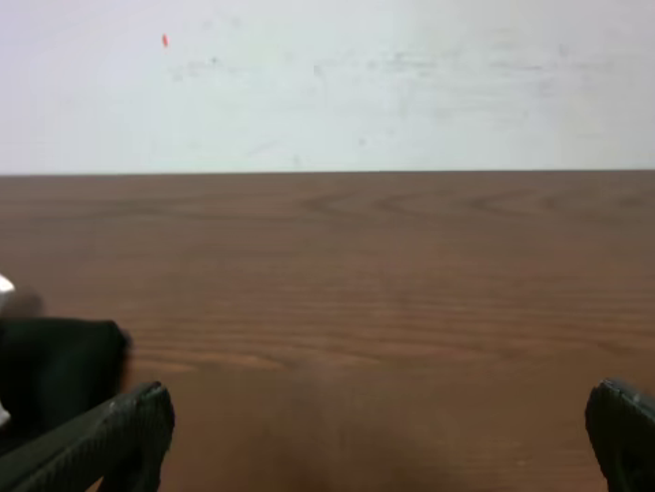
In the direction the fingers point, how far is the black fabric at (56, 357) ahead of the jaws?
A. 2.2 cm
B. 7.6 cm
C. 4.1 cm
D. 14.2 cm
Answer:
D
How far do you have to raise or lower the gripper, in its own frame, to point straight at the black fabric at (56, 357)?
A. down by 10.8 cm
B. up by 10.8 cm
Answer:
A
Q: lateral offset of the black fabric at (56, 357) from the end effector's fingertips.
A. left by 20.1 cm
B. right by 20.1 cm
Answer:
A
